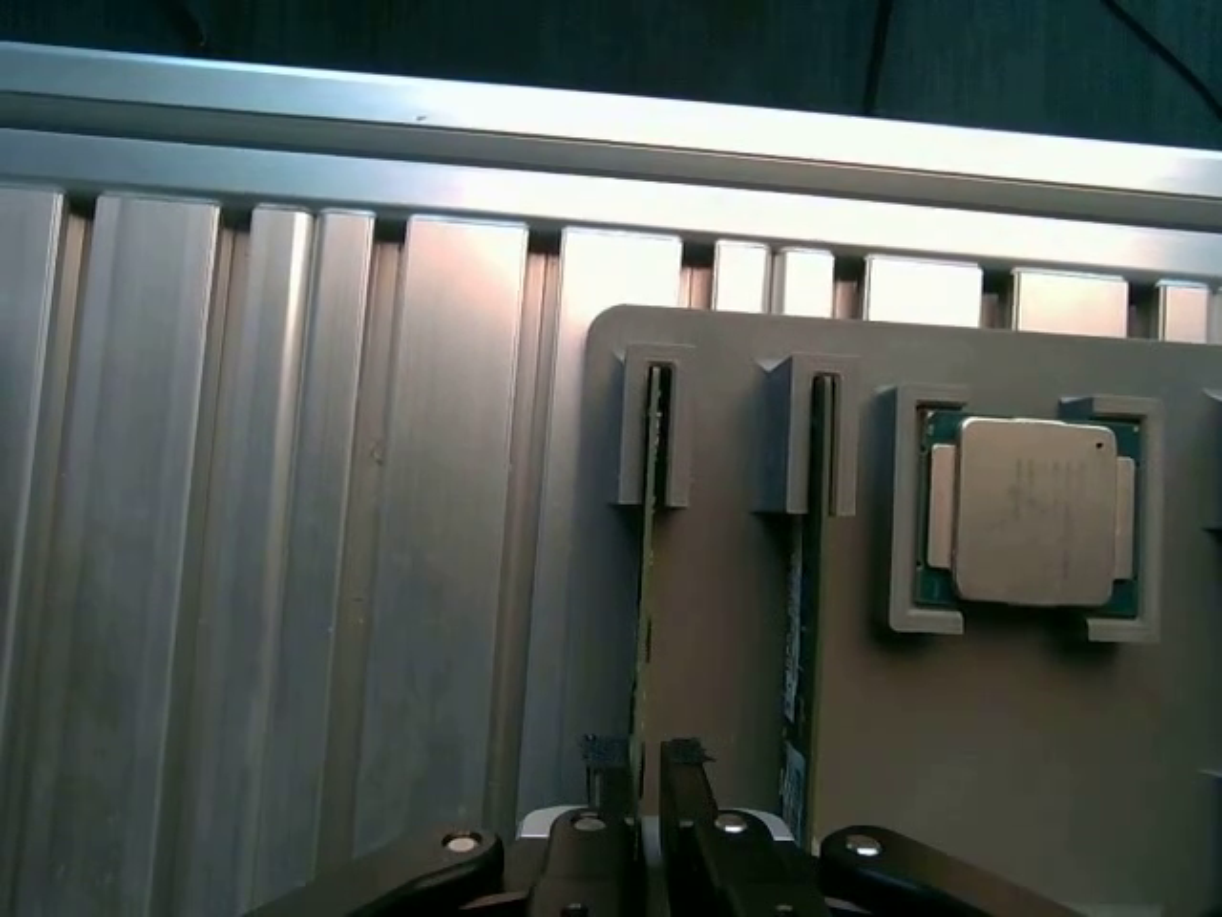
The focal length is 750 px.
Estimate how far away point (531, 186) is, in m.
0.196
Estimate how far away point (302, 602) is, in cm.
18.8
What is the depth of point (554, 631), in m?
0.187
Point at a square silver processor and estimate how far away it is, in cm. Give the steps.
Location: (1037, 478)
Edges: (1034, 421), (1034, 604)
Apparent size = 604 - 421 = 183 px
Real size: about 4.2 cm
Distance from the camera = focal length * real size / apparent size = 750 * 4.2 / 183 = 17.2 cm
